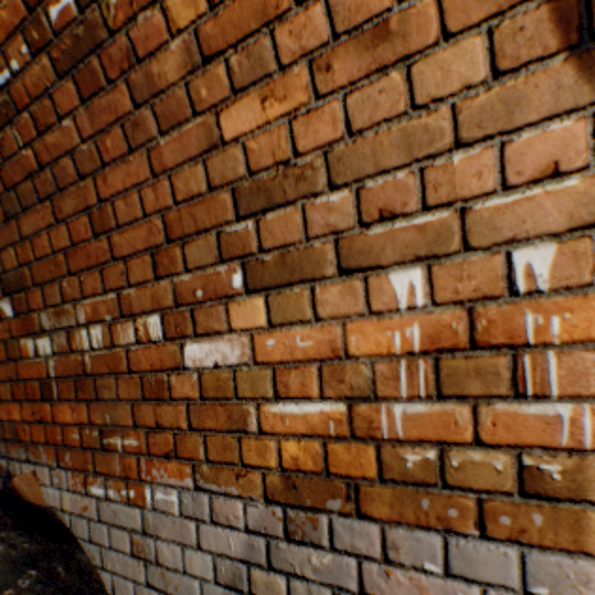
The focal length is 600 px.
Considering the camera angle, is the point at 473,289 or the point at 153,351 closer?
the point at 473,289

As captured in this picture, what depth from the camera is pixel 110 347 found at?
2090 millimetres

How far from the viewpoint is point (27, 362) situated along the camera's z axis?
2.57m

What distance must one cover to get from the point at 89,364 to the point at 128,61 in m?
1.02

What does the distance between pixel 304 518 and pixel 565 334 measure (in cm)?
77

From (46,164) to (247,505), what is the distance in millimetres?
1399

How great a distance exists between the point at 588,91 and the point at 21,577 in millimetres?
2188

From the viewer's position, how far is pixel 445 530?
1.19 metres

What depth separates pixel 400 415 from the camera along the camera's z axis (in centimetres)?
127

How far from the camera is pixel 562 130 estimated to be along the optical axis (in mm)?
1068

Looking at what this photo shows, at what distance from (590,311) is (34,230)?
2.02 meters

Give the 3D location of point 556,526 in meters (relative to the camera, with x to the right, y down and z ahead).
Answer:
(0.47, 0.42, 1.04)

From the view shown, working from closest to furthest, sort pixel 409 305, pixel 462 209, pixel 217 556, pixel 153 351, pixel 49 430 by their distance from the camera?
pixel 462 209 → pixel 409 305 → pixel 217 556 → pixel 153 351 → pixel 49 430

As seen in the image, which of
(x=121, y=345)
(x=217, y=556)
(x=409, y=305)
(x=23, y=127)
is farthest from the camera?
(x=23, y=127)

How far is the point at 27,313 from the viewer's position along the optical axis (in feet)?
8.27

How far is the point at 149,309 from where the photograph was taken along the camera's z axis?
1.91 m

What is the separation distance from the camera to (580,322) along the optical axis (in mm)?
1038

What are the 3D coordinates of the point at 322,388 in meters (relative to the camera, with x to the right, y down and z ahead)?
(0.06, 0.23, 1.42)

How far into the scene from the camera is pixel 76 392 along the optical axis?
2270mm

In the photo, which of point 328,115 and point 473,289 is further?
point 328,115

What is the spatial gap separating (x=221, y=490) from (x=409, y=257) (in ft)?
2.89

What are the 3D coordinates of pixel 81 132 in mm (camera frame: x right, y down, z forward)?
(-682, -493, 2010)

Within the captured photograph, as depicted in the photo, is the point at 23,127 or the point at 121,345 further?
the point at 23,127
